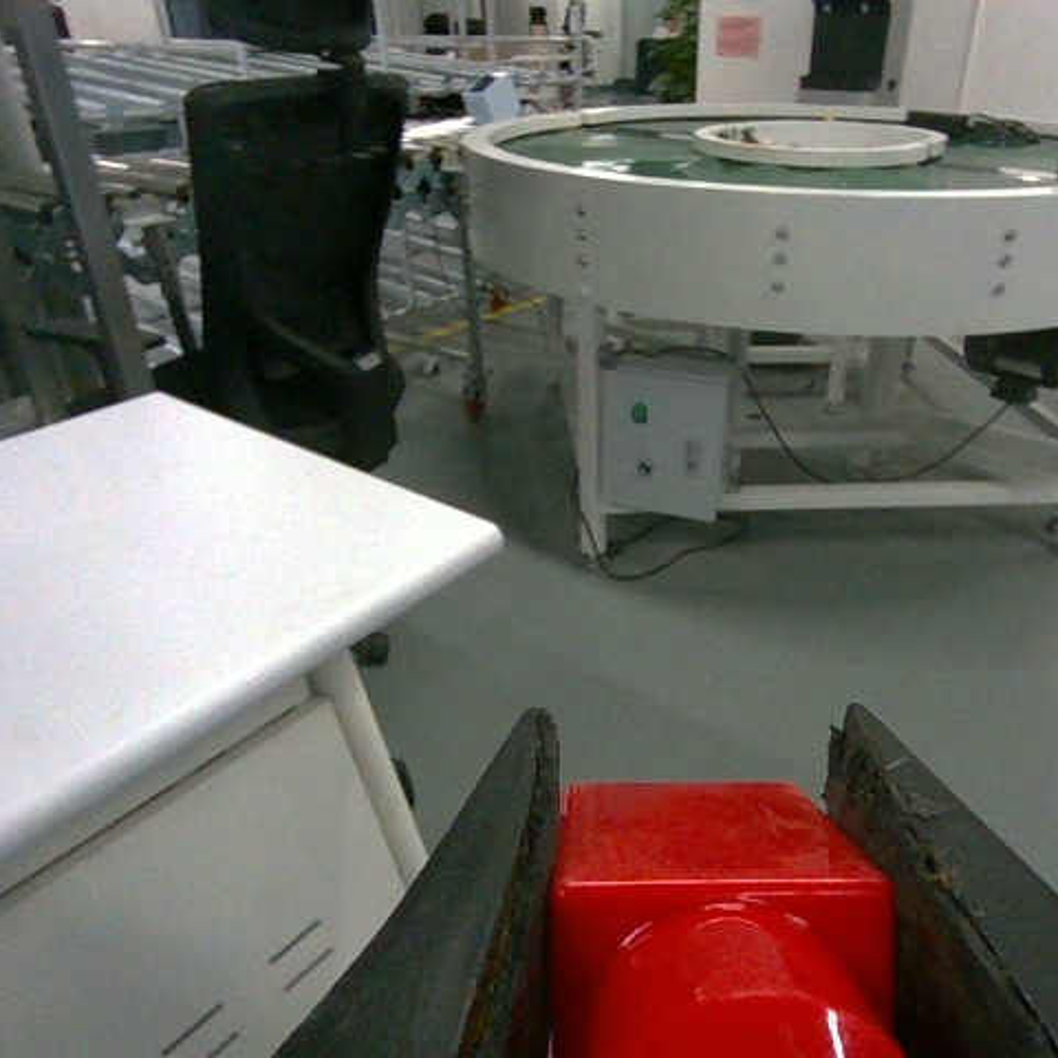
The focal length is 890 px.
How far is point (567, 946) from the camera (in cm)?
7.8
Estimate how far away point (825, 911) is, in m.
0.079
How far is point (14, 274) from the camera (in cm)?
139.5
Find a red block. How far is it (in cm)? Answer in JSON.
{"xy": [724, 924], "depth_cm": 7.4}
